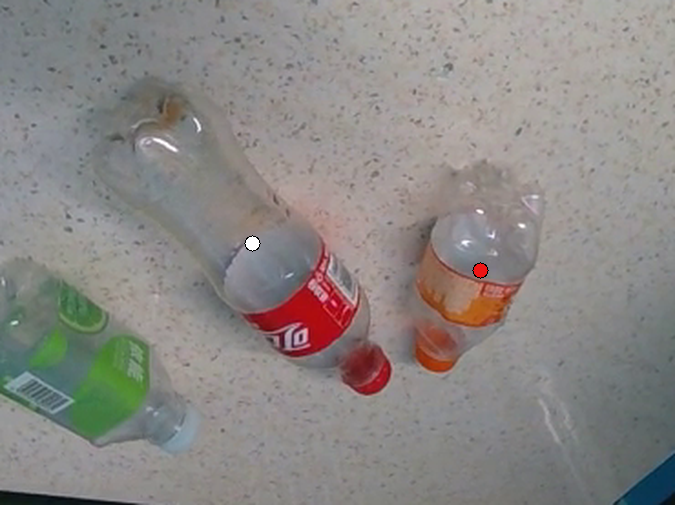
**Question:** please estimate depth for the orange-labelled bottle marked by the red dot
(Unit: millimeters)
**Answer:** 389 mm

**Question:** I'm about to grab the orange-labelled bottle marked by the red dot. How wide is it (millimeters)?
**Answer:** 59 mm

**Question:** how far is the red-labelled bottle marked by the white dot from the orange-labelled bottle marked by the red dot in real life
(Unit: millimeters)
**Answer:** 125 mm

